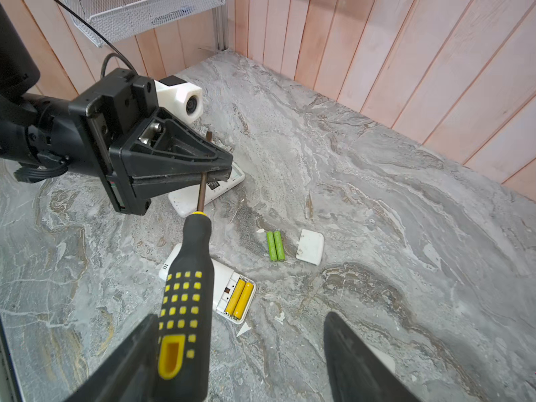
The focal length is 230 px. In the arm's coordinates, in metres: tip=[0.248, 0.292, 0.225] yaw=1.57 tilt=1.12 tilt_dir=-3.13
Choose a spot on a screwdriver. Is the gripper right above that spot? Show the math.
Screwdriver: pixel (187, 296)
Where the gripper would land: (243, 360)
Offset right in the picture ~ -0.020 m
Offset up in the picture ~ 0.009 m
Picture right, in the arm's axes = (cos(yaw), sin(yaw)) = (cos(1.57), sin(1.57)) = (0.001, 1.000)
Picture up, in the arm's axes = (-sin(yaw), cos(yaw)) = (-1.000, 0.001)
Move = offset right * picture right + offset up * picture up = -0.020 * (0.001, 1.000) + 0.009 * (-1.000, 0.001) = (-0.009, -0.020) m
New position = tip + move = (0.248, 0.292) + (-0.009, -0.020) = (0.239, 0.272) m
Distance to move = sqrt((-0.009)**2 + (-0.020)**2) = 0.022 m
Lined up (within 0.02 m)? 0.022 >= 0.02, so no
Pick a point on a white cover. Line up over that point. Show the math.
White cover: pixel (311, 247)
Where the gripper would land: (243, 360)
Offset right in the picture ~ 0.104 m
Offset up in the picture ~ 0.129 m
Picture right, in the arm's axes = (cos(yaw), sin(yaw)) = (cos(1.57), sin(1.57)) = (0.001, 1.000)
Picture up, in the arm's axes = (-sin(yaw), cos(yaw)) = (-1.000, 0.001)
Move = offset right * picture right + offset up * picture up = 0.104 * (0.001, 1.000) + 0.129 * (-1.000, 0.001) = (-0.129, 0.104) m
New position = tip + move = (0.248, 0.292) + (-0.129, 0.104) = (0.119, 0.396) m
Distance to move = sqrt((-0.129)**2 + 0.104**2) = 0.166 m
Lined up to begin with (within 0.02 m)? 0.166 >= 0.02, so no
